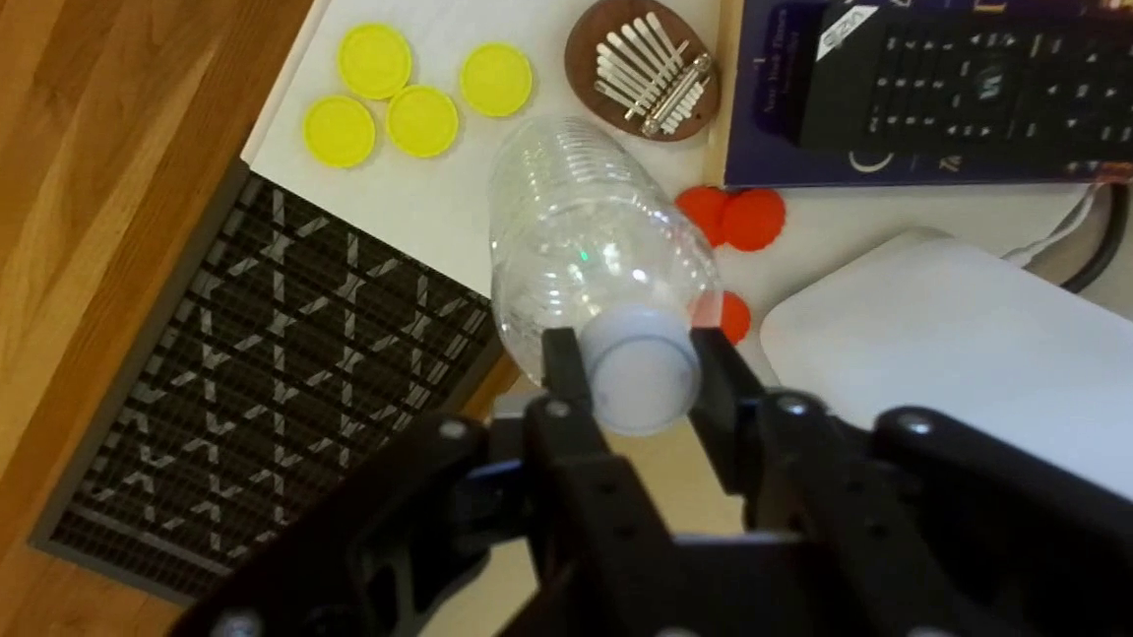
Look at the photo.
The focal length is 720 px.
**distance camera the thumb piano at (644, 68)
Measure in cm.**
It's 29.9 cm away.

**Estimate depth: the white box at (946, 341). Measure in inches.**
10.9 in or so.

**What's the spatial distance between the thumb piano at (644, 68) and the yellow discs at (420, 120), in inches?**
3.9 in

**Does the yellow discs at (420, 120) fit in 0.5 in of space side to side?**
No.

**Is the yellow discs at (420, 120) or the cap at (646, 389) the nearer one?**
Looks like the cap.

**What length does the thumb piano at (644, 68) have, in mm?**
I make the thumb piano at (644, 68) about 70 mm.

